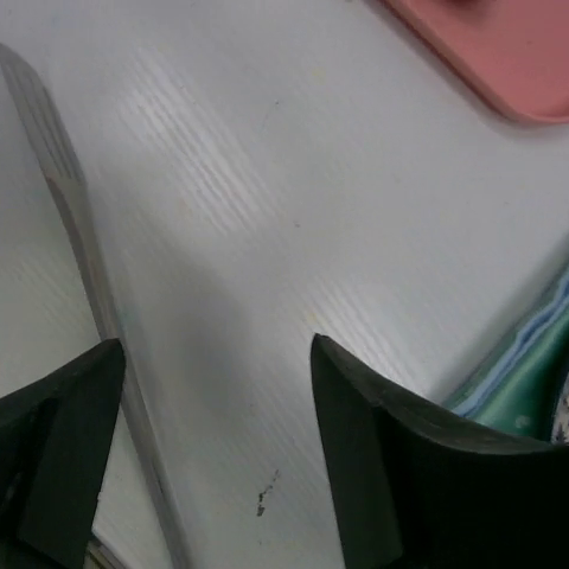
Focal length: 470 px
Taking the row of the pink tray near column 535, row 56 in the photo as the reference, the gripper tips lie below it.
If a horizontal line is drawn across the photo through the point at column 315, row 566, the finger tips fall above it.
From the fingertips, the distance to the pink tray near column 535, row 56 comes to 20.3 centimetres.
